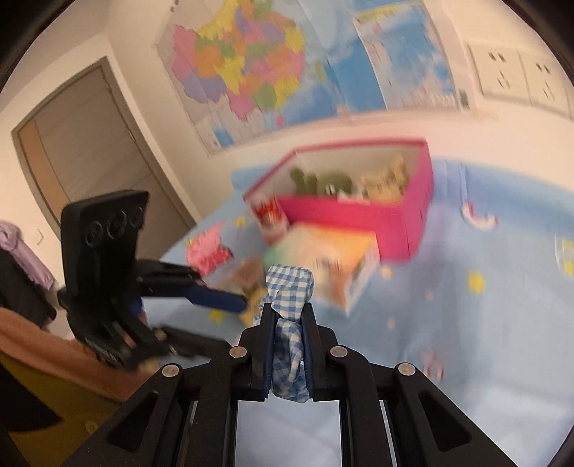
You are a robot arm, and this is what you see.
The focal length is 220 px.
distance from camera to pixel (293, 190)	469 mm
pixel (316, 214) depth	290 mm
farther one between pixel (147, 231) and pixel (196, 291)	pixel (147, 231)
pixel (350, 144) depth (from camera)	358 mm
closest between pixel (366, 301) and pixel (384, 111)	pixel (366, 301)
pixel (196, 291)–pixel (293, 190) distance	347 mm
